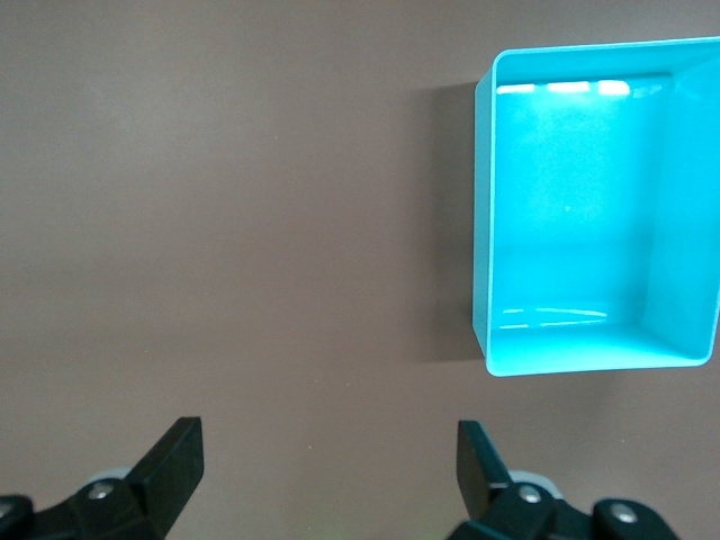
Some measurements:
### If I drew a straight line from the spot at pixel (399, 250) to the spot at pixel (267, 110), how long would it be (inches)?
8.7 inches

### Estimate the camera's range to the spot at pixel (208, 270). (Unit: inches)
21.1 inches

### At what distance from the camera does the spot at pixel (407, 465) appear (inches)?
23.9 inches

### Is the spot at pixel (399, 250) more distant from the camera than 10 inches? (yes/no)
yes

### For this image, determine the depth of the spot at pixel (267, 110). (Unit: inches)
19.3 inches

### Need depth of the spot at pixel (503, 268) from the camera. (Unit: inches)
21.1 inches

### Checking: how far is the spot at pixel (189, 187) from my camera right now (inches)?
20.1 inches

